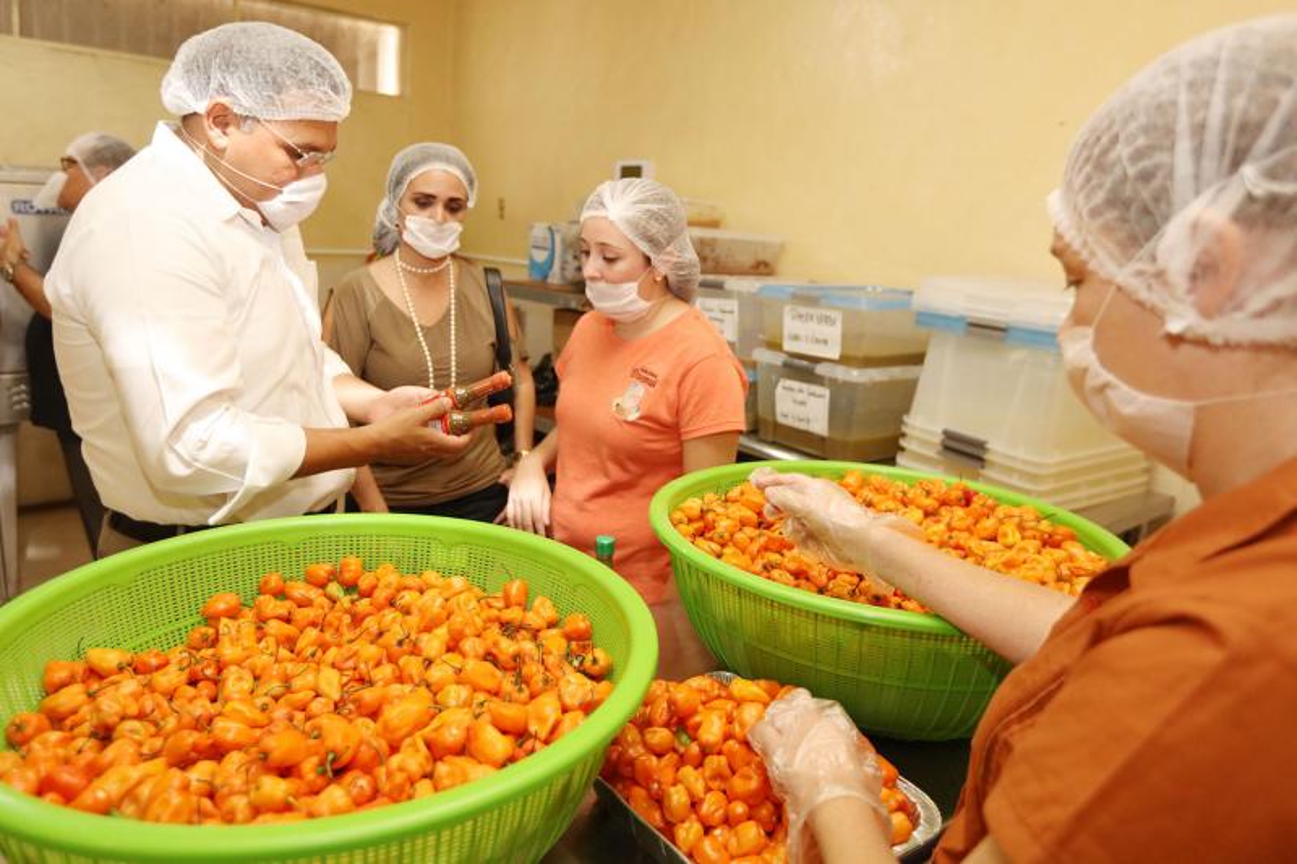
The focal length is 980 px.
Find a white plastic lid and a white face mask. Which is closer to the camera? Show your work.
White plastic lid: at (996, 300), depth ~ 187.3 cm
White face mask: at (1129, 406), depth ~ 77.9 cm
Compare the depths: 77.9 < 187.3
Answer: white face mask
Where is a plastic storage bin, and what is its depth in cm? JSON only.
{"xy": [1030, 474], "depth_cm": 188.5}
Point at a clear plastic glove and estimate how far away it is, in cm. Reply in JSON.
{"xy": [816, 762], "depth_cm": 93.6}
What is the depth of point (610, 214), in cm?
178.1
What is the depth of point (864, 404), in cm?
213.9
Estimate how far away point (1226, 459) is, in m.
0.740
